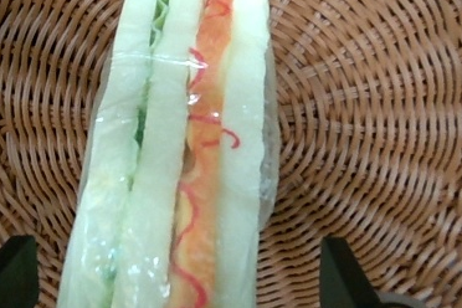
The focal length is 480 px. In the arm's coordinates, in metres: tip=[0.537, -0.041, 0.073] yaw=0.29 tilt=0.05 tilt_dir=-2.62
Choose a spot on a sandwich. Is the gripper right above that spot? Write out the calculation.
Sandwich: at (178, 183)
Spot straight below the gripper: (182, 245)
Offset right in the image ~ 0.003 m
Offset up in the image ~ 0.034 m
Image right, in the arm's axes = (cos(yaw), sin(yaw)) = (cos(0.29), sin(0.29)) = (0.958, 0.286)
Image up, in the arm's axes = (-sin(yaw), cos(yaw)) = (-0.286, 0.958)
Move = offset right * image right + offset up * image up = 0.003 * (0.958, 0.286) + 0.034 * (-0.286, 0.958) = (-0.007, 0.033) m
New position = tip + move = (0.537, -0.041) + (-0.007, 0.033) = (0.530, -0.008) m
Distance to move = sqrt((-0.007)**2 + 0.033**2) = 0.034 m
Lined up (within 0.02 m)? 0.034 >= 0.02, so no
